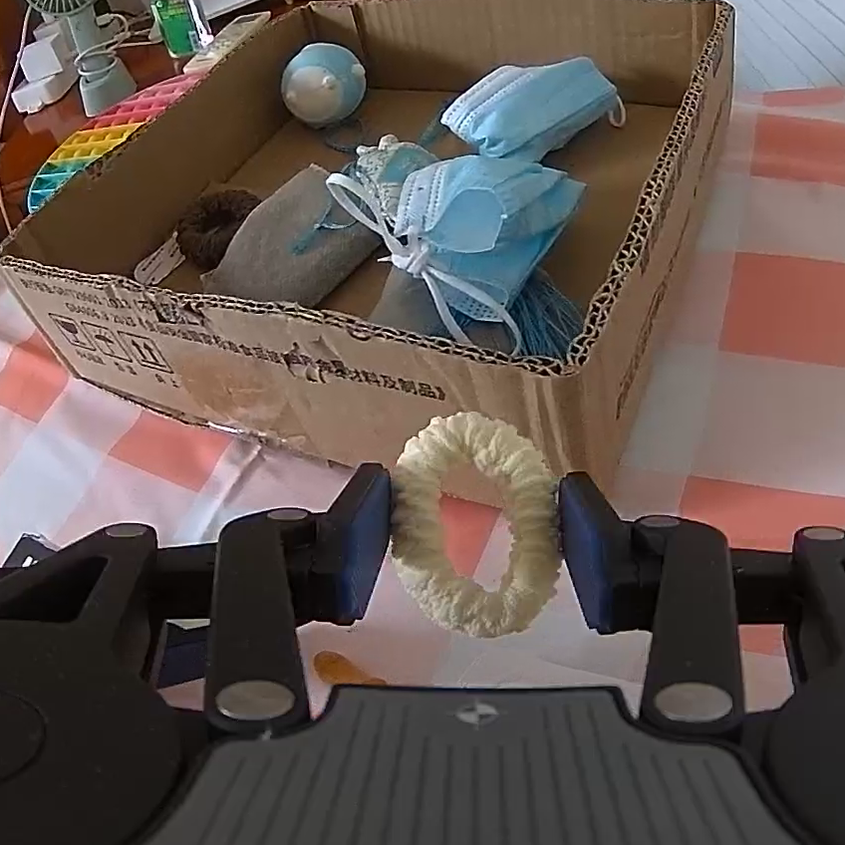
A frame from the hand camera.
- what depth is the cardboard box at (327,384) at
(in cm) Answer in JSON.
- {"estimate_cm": 21.5}
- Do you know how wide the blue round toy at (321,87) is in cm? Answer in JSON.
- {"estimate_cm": 4.6}
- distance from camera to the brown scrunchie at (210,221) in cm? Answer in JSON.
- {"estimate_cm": 34.2}
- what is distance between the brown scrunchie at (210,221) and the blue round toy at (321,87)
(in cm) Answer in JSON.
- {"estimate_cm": 9.8}
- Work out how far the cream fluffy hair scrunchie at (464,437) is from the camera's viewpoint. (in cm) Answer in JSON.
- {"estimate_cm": 14.0}
